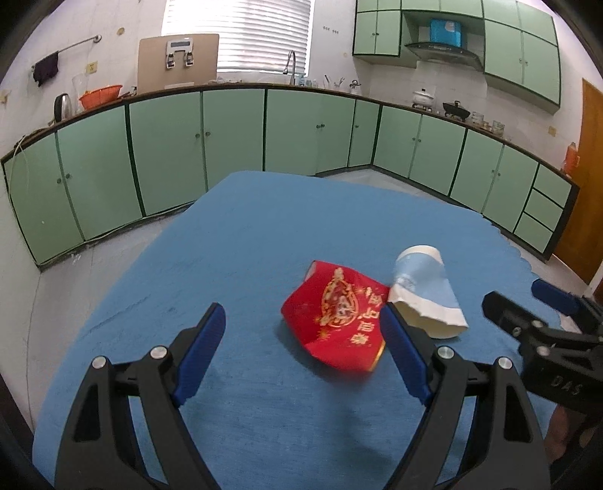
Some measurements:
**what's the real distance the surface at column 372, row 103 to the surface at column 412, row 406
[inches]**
Around 97.2 inches, point to point.

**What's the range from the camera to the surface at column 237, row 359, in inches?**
About 6.0 inches from the camera.

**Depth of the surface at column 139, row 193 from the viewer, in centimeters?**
The depth is 107.2 centimeters.

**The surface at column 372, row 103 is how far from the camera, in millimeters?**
Estimated at 1933 millimeters.

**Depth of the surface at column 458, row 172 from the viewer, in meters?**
About 1.690 meters from the camera.

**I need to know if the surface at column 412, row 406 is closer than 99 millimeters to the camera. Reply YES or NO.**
NO.

